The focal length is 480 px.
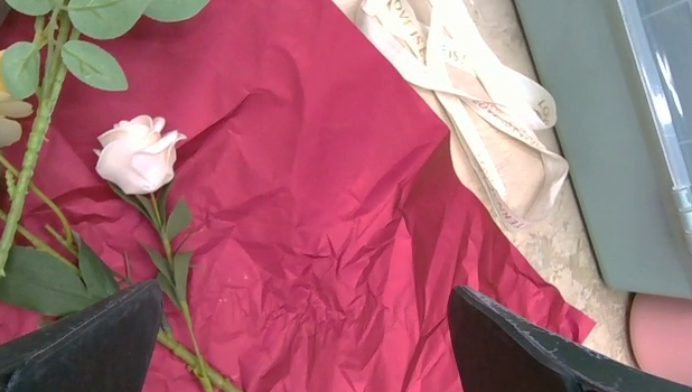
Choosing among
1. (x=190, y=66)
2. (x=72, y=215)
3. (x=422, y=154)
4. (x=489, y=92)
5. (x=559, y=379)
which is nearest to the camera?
(x=559, y=379)

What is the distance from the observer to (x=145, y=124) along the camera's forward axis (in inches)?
10.05

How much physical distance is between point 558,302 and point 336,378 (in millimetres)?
255

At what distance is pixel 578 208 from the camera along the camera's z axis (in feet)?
1.729

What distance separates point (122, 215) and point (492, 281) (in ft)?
1.031

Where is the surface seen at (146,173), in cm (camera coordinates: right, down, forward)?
(-10.5, -1.2, 25.0)

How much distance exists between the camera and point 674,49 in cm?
40.7

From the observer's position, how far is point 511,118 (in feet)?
1.526

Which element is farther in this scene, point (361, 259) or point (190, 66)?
point (361, 259)

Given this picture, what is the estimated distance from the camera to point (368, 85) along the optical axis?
0.370m

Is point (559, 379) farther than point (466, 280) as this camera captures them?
No

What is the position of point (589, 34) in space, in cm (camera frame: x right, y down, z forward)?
(22.0, -14.6, 44.9)

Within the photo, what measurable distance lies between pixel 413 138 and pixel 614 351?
35.5cm

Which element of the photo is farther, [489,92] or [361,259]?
[489,92]

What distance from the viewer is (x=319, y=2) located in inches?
14.23

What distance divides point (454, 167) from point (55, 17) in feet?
1.040

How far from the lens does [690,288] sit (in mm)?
449

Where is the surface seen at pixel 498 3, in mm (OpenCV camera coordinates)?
(155, -194, 501)

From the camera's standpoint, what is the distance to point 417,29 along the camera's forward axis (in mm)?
418

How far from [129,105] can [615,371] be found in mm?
280

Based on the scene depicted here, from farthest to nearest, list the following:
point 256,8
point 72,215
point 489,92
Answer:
point 489,92, point 256,8, point 72,215

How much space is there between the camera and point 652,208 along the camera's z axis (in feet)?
1.480

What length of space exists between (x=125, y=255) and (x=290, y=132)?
0.137 meters
